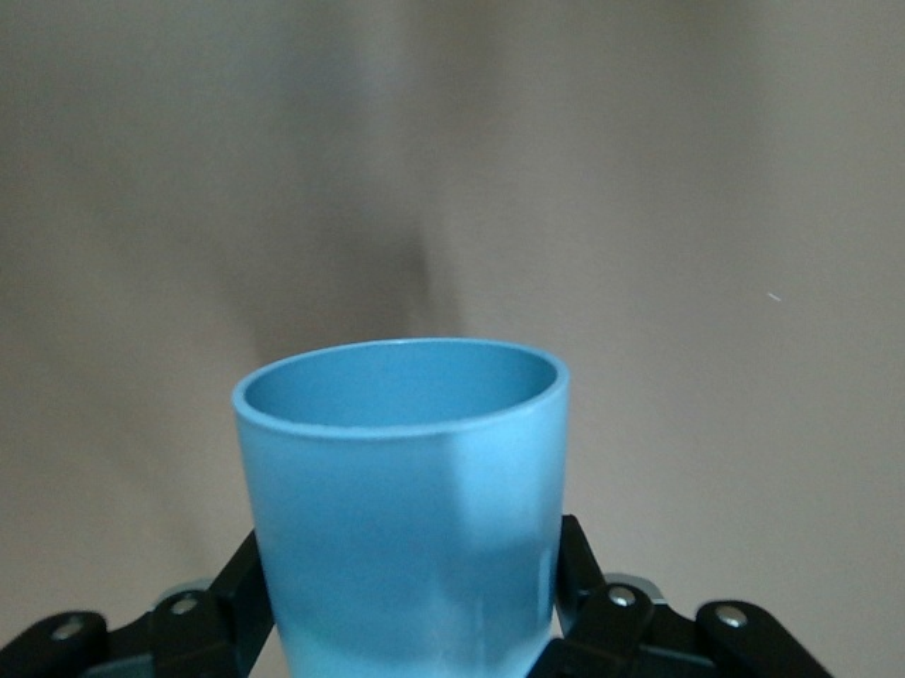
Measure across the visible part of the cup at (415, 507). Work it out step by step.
Actual size ≈ 7.0 cm
Endpoints: (252, 507), (560, 507)
Size in pixels = 560 - 252 = 308 px
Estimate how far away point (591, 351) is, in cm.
25.5
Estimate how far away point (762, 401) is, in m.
0.269
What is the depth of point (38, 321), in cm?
22.4
